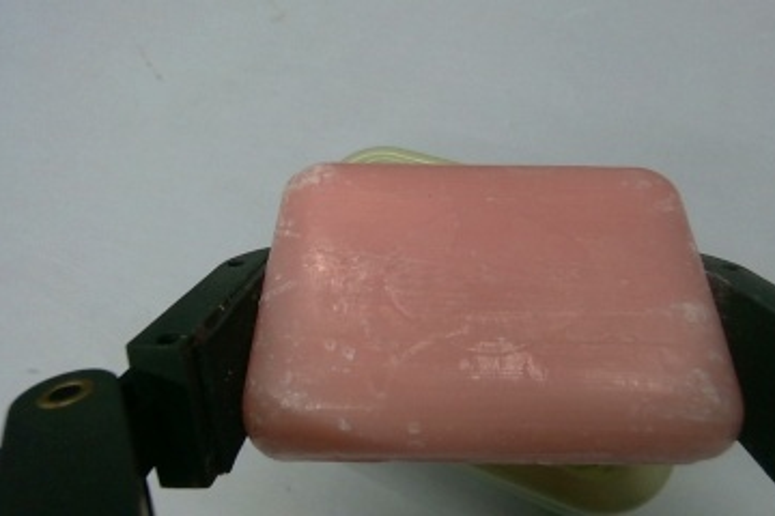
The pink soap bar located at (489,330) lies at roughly 7 centimetres from the camera.
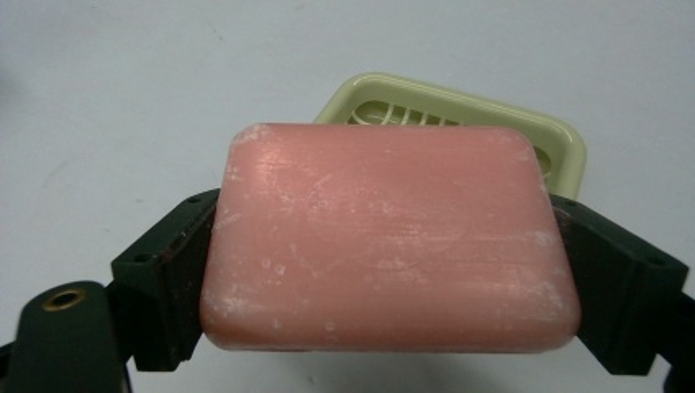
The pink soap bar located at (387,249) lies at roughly 7 centimetres from the camera.
